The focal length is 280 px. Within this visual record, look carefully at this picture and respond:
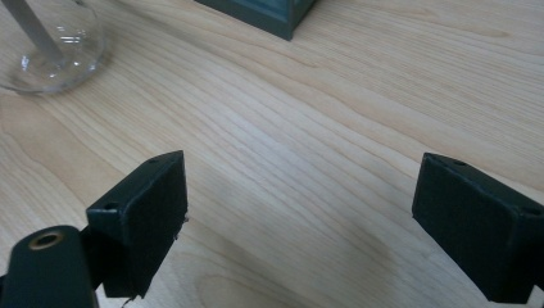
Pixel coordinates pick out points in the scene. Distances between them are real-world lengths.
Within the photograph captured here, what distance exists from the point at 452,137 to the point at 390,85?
43mm

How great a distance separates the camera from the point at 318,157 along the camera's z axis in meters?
0.135

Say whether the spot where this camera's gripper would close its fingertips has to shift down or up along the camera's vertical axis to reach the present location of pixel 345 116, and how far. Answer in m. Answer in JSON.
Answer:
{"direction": "up", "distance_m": 0.026}

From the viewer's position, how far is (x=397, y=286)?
10.4 centimetres

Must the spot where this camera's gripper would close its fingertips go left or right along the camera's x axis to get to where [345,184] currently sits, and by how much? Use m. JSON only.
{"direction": "right", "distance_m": 0.025}

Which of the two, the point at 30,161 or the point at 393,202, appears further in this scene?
the point at 30,161

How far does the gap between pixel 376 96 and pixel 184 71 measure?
116 mm

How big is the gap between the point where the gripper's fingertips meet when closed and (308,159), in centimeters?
2.4

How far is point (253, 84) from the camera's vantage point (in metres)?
0.165

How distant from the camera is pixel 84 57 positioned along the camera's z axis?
17.8 cm

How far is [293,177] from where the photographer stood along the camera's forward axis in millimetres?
130

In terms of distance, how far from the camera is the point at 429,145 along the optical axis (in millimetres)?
136

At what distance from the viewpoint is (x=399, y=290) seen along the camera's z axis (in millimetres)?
103

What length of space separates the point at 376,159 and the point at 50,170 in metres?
0.161

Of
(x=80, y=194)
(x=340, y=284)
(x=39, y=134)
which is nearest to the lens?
(x=340, y=284)

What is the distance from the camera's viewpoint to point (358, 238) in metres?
0.114

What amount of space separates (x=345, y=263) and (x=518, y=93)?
137mm

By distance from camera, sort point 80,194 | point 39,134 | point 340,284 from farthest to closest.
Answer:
point 39,134, point 80,194, point 340,284

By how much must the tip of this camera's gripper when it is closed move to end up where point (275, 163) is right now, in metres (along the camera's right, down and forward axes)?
(-0.007, -0.002, 0.022)

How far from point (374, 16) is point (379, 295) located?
17.9 cm

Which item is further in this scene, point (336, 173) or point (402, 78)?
point (402, 78)

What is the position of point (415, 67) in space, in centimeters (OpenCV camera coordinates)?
(8.6, -5.1, 16.5)

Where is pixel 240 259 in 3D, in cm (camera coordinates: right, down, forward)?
(-1.2, 4.3, 11.1)

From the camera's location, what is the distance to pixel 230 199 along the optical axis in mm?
126

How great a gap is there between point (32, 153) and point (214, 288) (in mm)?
122

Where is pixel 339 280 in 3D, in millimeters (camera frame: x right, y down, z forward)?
(26, 48, 106)

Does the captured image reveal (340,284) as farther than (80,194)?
No
